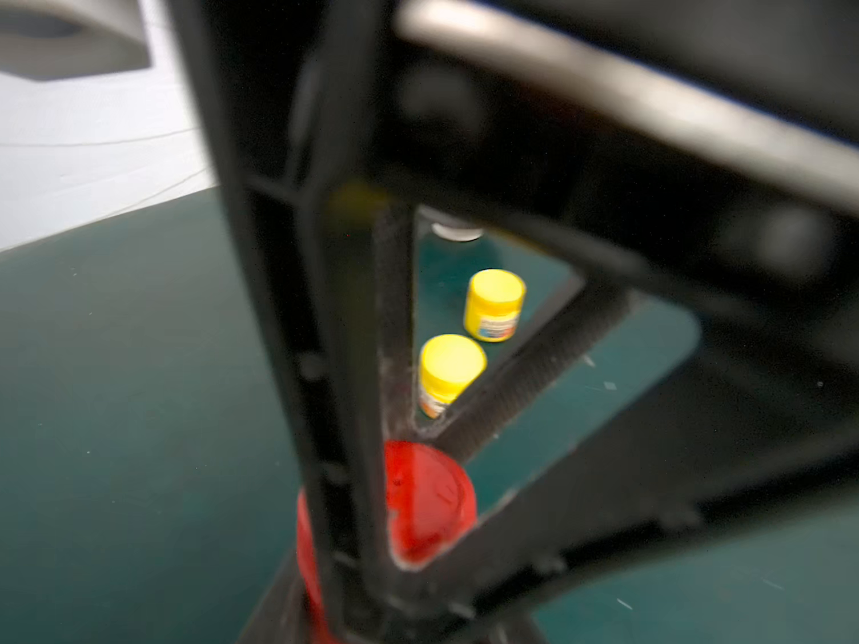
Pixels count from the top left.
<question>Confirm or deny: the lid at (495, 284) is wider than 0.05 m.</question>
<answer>Nope.</answer>
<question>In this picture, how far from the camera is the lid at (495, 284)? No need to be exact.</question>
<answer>I'd say 24 cm.</answer>
